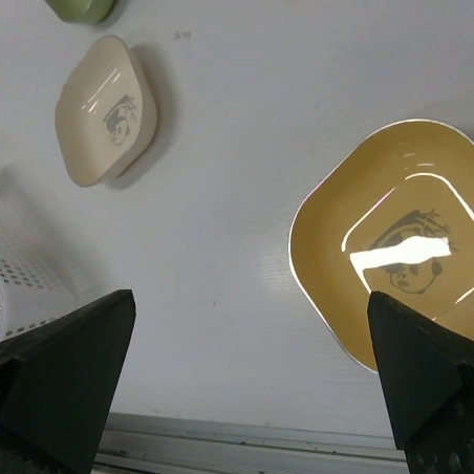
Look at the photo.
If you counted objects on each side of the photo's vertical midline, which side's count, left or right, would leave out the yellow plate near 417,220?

left

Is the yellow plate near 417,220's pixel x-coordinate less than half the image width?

no

